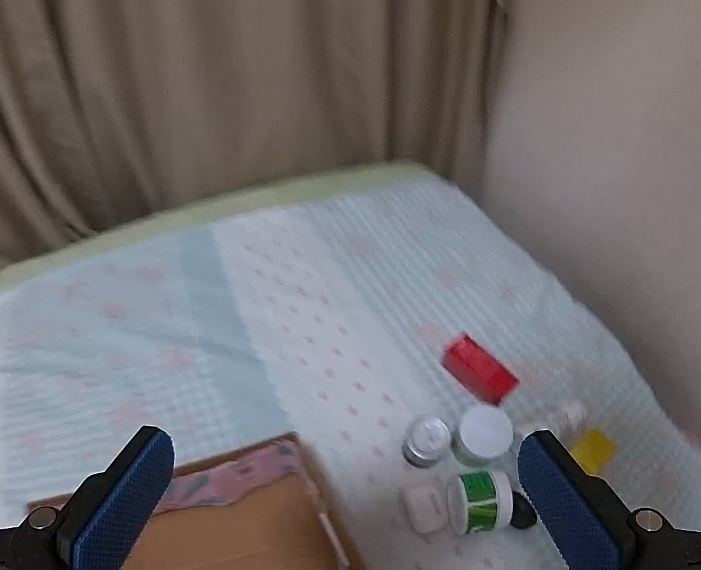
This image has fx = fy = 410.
What's the camera depth reading for the spot at pixel <479, 452> (millimeters)?
Answer:
Its depth is about 445mm.
What's the camera depth reading for the spot at pixel <222, 45> (millimeters)?
Answer:
The depth is 627mm.
Of the spot at pixel <545, 535> and the spot at pixel <393, 3>, which has the smaller depth?
Answer:
The spot at pixel <545, 535> is closest.
Please tell me the depth of the spot at pixel <391, 55> as seen from the camera. Use millimeters.
Answer:
Roughly 796mm.
